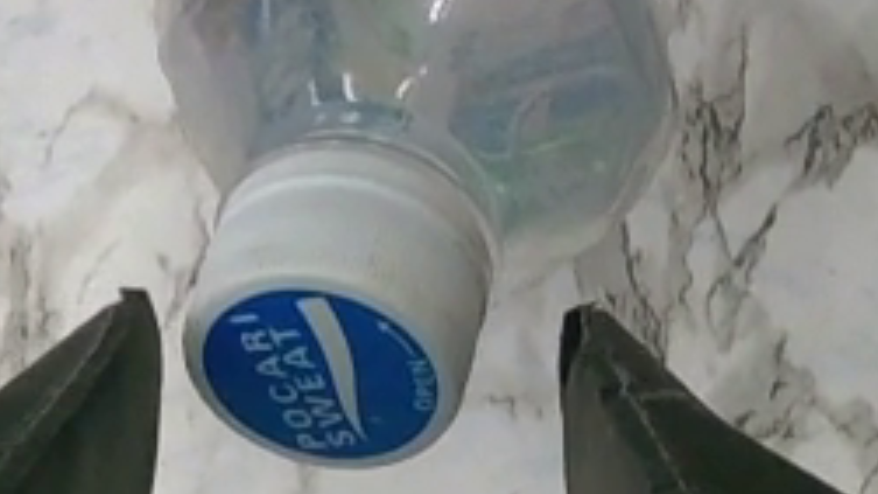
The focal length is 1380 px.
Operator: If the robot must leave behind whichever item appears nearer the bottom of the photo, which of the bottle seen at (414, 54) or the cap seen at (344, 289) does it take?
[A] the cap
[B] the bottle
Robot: [B] the bottle
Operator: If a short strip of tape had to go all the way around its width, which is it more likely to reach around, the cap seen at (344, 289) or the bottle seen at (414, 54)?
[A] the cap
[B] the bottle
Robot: [A] the cap
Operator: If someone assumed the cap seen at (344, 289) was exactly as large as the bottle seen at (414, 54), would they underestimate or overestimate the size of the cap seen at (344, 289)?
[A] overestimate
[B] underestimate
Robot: [A] overestimate
